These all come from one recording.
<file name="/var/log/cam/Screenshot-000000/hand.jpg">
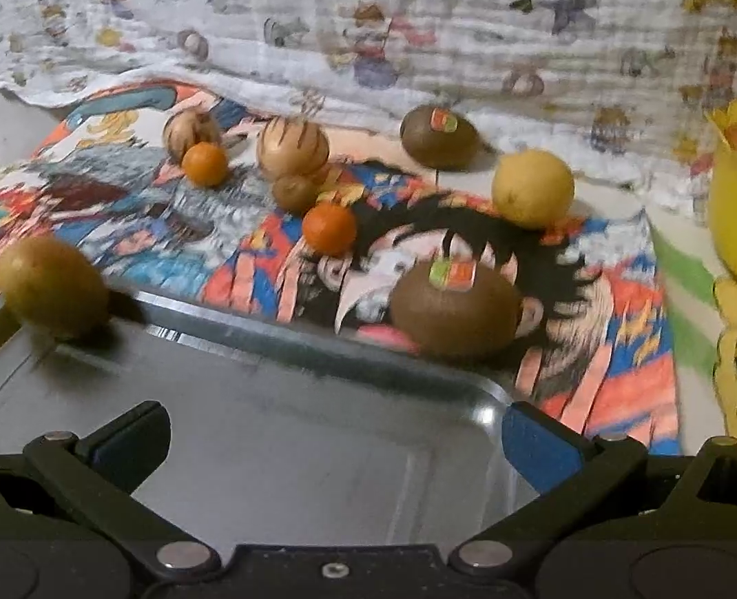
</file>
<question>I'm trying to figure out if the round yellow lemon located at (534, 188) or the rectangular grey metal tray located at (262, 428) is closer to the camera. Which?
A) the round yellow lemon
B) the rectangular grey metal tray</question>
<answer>B</answer>
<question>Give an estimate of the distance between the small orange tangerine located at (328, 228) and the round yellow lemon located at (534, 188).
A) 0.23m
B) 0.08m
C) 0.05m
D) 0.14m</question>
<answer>D</answer>
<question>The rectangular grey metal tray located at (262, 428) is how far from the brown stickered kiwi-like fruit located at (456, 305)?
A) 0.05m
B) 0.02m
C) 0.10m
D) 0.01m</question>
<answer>C</answer>
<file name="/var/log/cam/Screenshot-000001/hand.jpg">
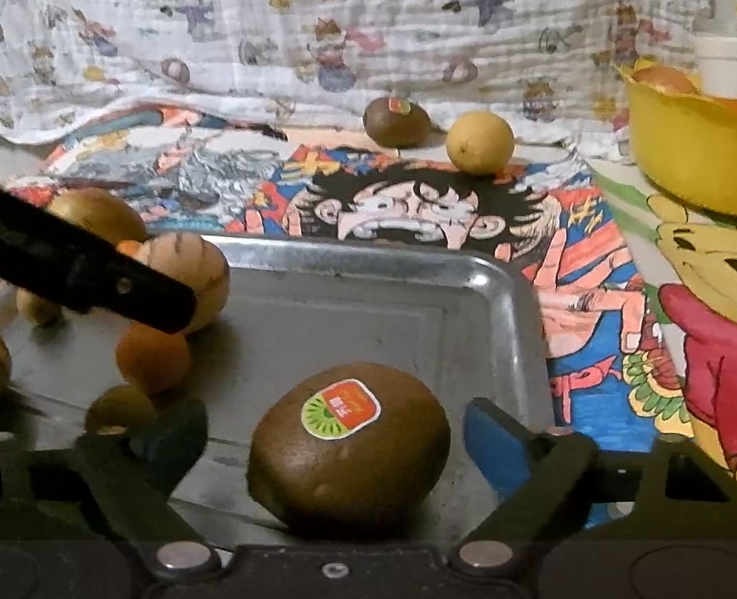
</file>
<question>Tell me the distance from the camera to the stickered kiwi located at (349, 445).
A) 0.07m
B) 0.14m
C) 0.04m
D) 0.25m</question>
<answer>B</answer>
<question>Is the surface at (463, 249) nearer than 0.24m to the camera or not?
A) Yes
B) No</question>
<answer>B</answer>
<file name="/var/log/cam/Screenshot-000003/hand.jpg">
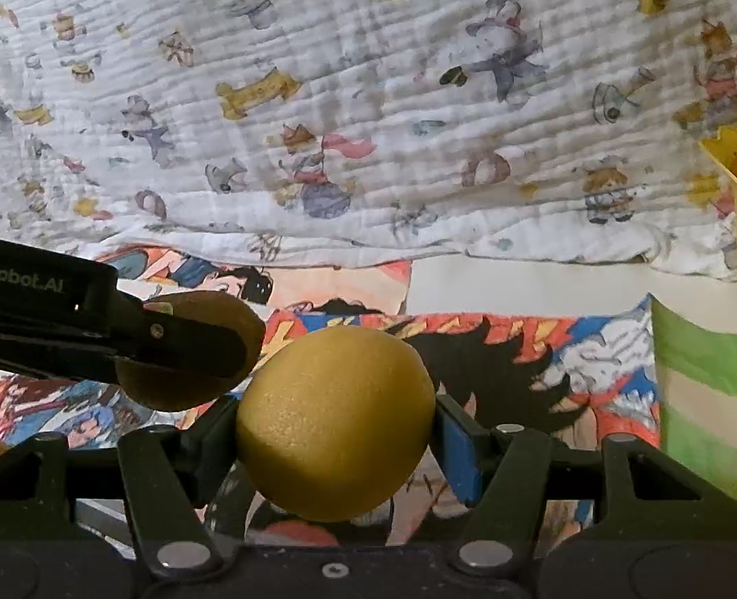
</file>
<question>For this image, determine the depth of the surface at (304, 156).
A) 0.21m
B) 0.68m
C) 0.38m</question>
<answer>C</answer>
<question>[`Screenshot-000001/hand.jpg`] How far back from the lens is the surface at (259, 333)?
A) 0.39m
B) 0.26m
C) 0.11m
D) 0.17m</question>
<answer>B</answer>
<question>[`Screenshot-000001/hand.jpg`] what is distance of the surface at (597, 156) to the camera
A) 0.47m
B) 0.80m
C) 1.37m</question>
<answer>A</answer>
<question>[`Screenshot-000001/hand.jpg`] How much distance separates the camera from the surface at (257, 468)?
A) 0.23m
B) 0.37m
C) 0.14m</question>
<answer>C</answer>
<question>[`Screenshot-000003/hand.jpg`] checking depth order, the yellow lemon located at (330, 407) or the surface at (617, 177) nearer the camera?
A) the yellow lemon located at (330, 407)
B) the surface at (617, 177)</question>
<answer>A</answer>
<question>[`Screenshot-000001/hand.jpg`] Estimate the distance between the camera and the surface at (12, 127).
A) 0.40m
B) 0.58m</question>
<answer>B</answer>
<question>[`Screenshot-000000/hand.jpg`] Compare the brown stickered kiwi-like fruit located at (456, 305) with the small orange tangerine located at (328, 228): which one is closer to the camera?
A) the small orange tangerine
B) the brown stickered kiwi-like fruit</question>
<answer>B</answer>
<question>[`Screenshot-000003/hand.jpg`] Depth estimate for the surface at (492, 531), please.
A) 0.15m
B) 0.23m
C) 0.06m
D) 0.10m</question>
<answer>C</answer>
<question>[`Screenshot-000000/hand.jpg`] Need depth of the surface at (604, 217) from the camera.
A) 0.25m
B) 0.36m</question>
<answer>B</answer>
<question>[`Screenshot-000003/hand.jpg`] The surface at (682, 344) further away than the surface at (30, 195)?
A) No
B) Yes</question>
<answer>A</answer>
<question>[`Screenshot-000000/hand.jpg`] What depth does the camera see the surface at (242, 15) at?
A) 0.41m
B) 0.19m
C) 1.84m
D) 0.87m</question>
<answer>A</answer>
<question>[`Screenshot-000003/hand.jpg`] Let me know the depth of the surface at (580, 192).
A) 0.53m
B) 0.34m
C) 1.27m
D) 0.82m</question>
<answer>B</answer>
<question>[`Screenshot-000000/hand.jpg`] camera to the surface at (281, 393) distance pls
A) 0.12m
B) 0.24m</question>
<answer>B</answer>
